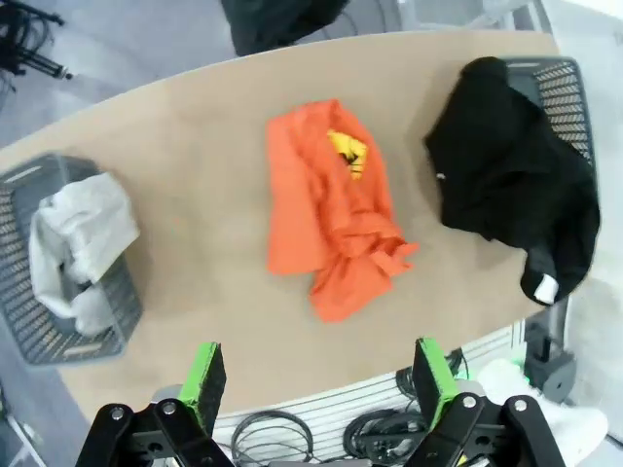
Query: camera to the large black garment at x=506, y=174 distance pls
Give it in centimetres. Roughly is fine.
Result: 45
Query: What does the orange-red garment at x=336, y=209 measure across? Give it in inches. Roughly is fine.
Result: 8
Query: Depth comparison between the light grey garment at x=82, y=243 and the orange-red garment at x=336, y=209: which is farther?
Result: orange-red garment
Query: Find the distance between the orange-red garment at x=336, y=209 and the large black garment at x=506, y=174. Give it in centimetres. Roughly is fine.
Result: 26
